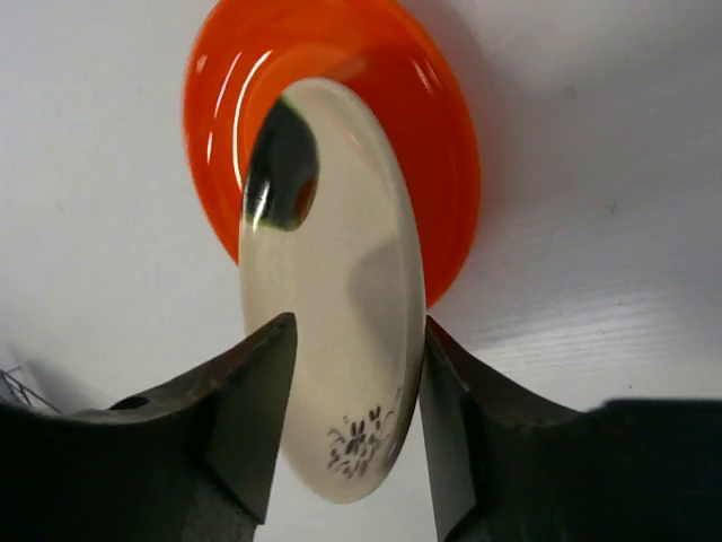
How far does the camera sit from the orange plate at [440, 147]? Approx. 15.5 centimetres.
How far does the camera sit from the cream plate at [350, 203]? Approx. 14.1 centimetres.
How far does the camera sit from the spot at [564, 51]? Approx. 13.3 centimetres.
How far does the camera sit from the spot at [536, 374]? Approx. 18.6 centimetres.
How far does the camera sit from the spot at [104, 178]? Approx. 31.1 centimetres.
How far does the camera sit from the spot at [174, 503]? Approx. 6.4 centimetres.
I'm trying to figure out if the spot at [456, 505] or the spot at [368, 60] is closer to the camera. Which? The spot at [456, 505].
